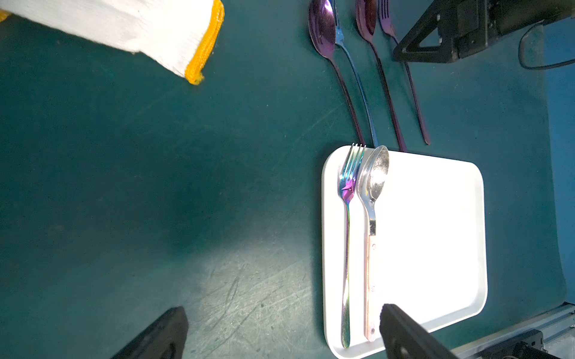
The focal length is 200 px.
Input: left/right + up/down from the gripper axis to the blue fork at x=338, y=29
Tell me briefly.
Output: 65 millimeters to the right and 138 millimeters up.
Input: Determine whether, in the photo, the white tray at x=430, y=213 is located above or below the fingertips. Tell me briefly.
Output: The white tray at x=430, y=213 appears above the fingertips in the photo.
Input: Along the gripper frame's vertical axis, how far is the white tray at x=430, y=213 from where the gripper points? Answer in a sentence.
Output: It's 74 millimeters down.
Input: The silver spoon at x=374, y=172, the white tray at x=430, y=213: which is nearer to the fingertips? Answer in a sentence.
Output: My pick is the silver spoon.
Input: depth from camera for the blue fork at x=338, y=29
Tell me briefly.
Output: 242 millimeters or so.
